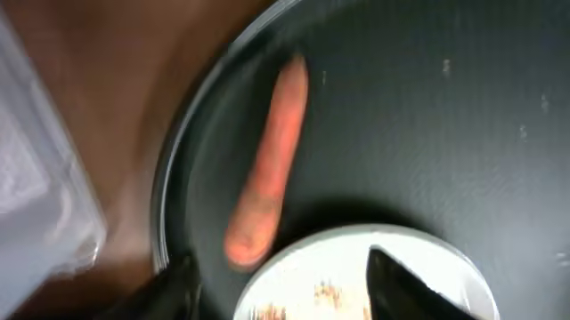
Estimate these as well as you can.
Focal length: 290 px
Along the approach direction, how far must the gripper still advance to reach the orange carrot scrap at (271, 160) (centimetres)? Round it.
8 cm more.
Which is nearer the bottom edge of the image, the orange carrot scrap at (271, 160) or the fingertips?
The fingertips are nearer the bottom of the image than the orange carrot scrap at (271, 160).
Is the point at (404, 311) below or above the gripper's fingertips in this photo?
The point at (404, 311) appears below the gripper's fingertips in the photo.
